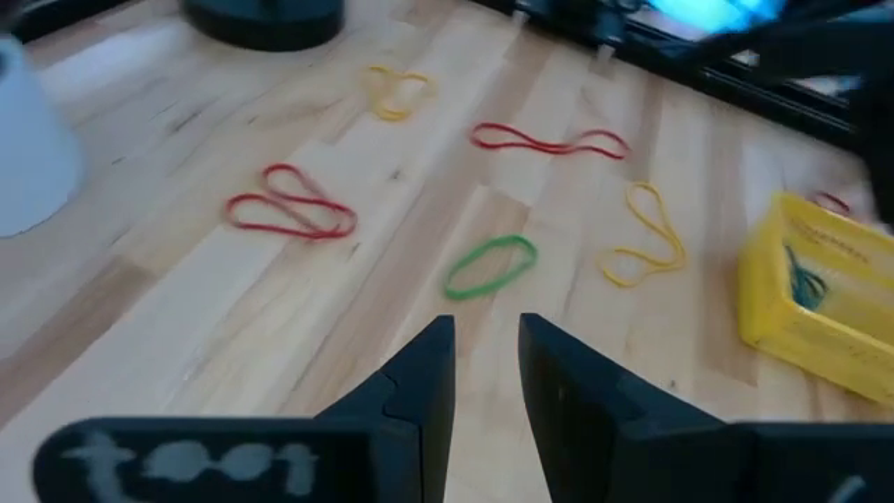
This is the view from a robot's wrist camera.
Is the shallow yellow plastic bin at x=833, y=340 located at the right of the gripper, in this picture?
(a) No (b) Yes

b

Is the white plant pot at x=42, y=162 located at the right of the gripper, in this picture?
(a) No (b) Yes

a

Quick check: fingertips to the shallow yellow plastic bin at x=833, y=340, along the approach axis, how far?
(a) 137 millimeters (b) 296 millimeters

a

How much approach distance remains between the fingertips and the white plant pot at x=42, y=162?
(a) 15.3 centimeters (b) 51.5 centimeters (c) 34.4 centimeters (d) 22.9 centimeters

a

